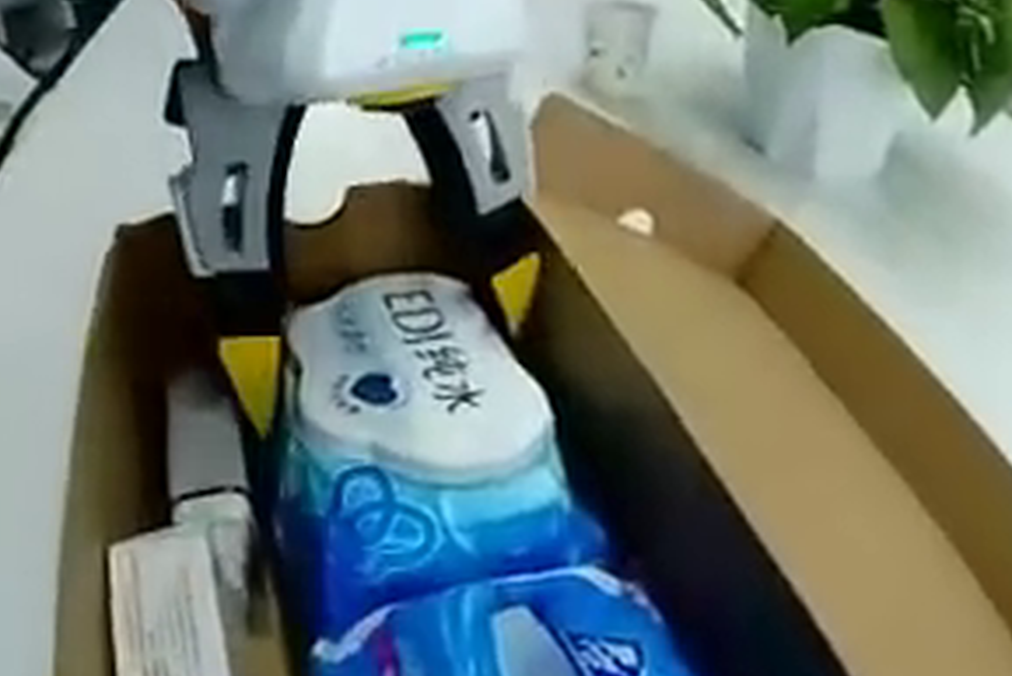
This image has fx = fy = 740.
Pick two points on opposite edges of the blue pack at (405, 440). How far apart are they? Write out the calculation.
Real span ≈ 8.4 cm
Edge pixels: (278, 475), (548, 403)
Span in pixels = √((548 − 278)² + (475 − 403)²) = 279 px
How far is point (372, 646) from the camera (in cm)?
17.5
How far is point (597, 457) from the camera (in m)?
0.225
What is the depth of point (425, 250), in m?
0.292
